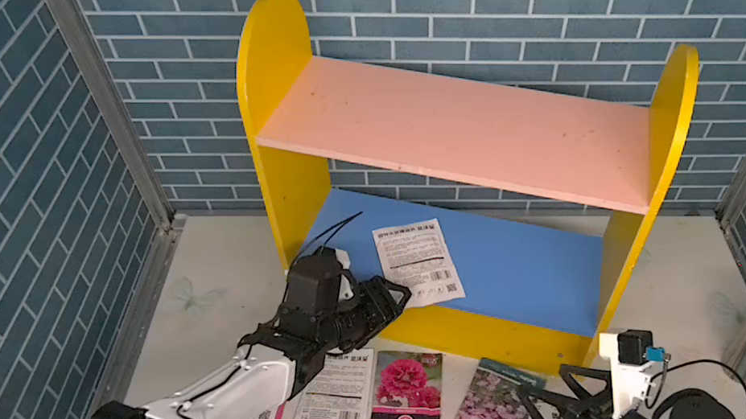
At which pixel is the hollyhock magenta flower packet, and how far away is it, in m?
(407, 392), 0.975 m
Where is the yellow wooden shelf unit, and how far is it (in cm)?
(551, 201), 71.3 cm
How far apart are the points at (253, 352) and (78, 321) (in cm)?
51.3
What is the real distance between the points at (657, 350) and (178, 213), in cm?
102.6
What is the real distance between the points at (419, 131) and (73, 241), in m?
0.610
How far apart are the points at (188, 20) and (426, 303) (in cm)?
58.9
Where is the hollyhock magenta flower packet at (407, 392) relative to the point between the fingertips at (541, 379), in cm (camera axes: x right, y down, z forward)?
-16.7, 7.3, 27.3
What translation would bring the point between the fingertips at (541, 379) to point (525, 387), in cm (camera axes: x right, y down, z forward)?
-2.6, 0.1, -4.0
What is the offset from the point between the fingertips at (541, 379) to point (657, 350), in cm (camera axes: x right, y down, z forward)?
9.5, -5.0, -10.7
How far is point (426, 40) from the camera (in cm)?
97.3
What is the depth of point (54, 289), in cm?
90.6
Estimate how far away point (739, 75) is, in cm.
102.6
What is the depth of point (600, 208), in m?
0.695
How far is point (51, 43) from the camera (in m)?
0.909
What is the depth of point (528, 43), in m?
0.976
